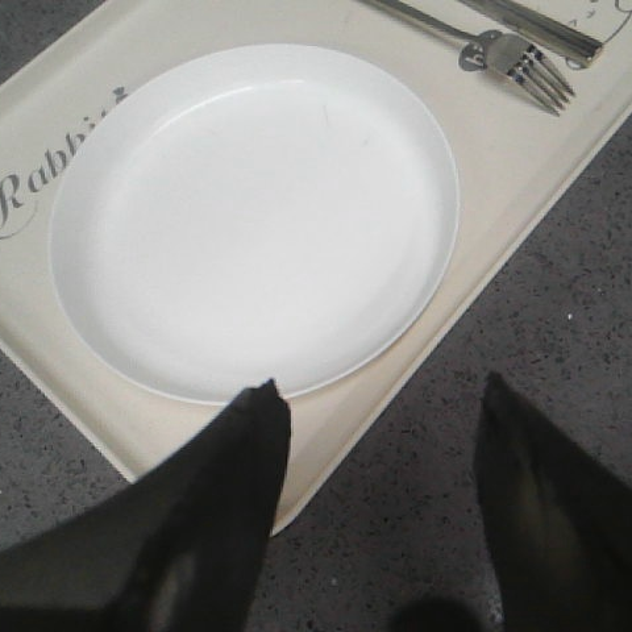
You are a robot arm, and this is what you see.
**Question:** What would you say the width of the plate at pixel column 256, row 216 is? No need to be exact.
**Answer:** 18 cm

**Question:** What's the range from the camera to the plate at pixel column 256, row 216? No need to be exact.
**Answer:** 31 cm

